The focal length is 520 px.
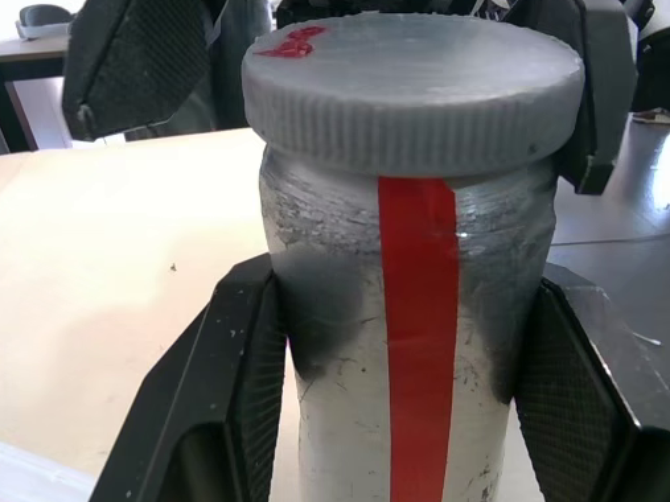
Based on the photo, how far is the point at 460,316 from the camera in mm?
69

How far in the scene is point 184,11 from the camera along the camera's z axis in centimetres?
9.6

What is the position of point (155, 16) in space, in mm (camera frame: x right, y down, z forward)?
(-29, -38, 85)

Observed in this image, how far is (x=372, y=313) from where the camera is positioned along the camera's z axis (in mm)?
70

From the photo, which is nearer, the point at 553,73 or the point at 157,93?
the point at 553,73

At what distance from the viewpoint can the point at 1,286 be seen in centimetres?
39.4

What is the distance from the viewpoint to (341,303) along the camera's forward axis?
0.071 meters

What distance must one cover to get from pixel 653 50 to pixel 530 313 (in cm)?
28.4

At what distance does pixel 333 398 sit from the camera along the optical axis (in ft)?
0.270

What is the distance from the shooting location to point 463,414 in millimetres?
79

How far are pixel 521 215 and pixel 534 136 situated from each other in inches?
0.42

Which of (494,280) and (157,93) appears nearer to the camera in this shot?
(494,280)

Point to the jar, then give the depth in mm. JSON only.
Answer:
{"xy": [414, 444], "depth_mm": 81}

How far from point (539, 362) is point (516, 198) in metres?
0.028

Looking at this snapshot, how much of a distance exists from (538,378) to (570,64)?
0.045 m

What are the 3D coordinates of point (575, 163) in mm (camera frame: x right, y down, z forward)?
(32, -12, 68)

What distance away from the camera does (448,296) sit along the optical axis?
0.219 feet
